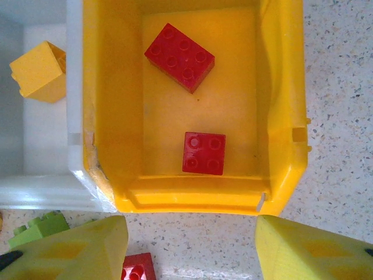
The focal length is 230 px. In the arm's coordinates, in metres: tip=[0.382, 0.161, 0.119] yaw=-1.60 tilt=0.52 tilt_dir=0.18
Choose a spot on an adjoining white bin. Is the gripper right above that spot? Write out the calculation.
Adjoining white bin: at (35, 180)
Spot straight below the gripper: (201, 198)
Error right in the image ≈ -0.131 m
Error up in the image ≈ 0.010 m
Image right, in the arm's axes = (cos(yaw), sin(yaw)) = (cos(-1.60), sin(-1.60)) = (-0.029, -1.000)
Image up, in the arm's axes = (-sin(yaw), cos(yaw)) = (1.000, -0.029)
Move = error right × image right + error up × image up = -0.131 × (-0.029, -1.000) + 0.010 × (1.000, -0.029) = (0.014, 0.131) m
New position = tip + move = (0.382, 0.161) + (0.014, 0.131) = (0.396, 0.292) m
Length of the move = √(0.014² + 0.131²) = 0.132 m
Lined up (within 0.02 m)? 0.132 ≥ 0.02, so no
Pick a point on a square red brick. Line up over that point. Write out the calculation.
Square red brick: at (204, 153)
Spot straight below the gripper: (201, 198)
Error right in the image ≈ 0.001 m
Error up in the image ≈ 0.030 m
Image right, in the arm's axes = (cos(yaw), sin(yaw)) = (cos(-1.60), sin(-1.60)) = (-0.029, -1.000)
Image up, in the arm's axes = (-sin(yaw), cos(yaw)) = (1.000, -0.029)
Move = error right × image right + error up × image up = 0.001 × (-0.029, -1.000) + 0.030 × (1.000, -0.029) = (0.030, -0.002) m
New position = tip + move = (0.382, 0.161) + (0.030, -0.002) = (0.412, 0.159) m
Length of the move = √(0.030² + (-0.002)²) = 0.030 m
Lined up before moving (within 0.02 m)? 0.030 ≥ 0.02, so no
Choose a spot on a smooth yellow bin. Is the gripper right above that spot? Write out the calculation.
Smooth yellow bin: at (279, 116)
Spot straight below the gripper: (201, 198)
Error right in the image ≈ 0.046 m
Error up in the image ≈ 0.049 m
Image right, in the arm's axes = (cos(yaw), sin(yaw)) = (cos(-1.60), sin(-1.60)) = (-0.029, -1.000)
Image up, in the arm's axes = (-sin(yaw), cos(yaw)) = (1.000, -0.029)
Move = error right × image right + error up × image up = 0.046 × (-0.029, -1.000) + 0.049 × (1.000, -0.029) = (0.048, -0.047) m
New position = tip + move = (0.382, 0.161) + (0.048, -0.047) = (0.430, 0.114) m
Length of the move = √(0.048² + (-0.047)²) = 0.067 m
Lined up (within 0.02 m)? 0.067 ≥ 0.02, so no
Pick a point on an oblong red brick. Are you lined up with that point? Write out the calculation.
Oblong red brick: at (179, 57)
Spot straight below the gripper: (201, 198)
Error right in the image ≈ -0.016 m
Error up in the image ≈ 0.106 m
Image right, in the arm's axes = (cos(yaw), sin(yaw)) = (cos(-1.60), sin(-1.60)) = (-0.029, -1.000)
Image up, in the arm's axes = (-sin(yaw), cos(yaw)) = (1.000, -0.029)
Move = error right × image right + error up × image up = -0.016 × (-0.029, -1.000) + 0.106 × (1.000, -0.029) = (0.106, 0.013) m
New position = tip + move = (0.382, 0.161) + (0.106, 0.013) = (0.488, 0.174) m
Length of the move = √(0.106² + 0.013²) = 0.107 m
Lined up (within 0.02 m)? 0.107 ≥ 0.02, so no
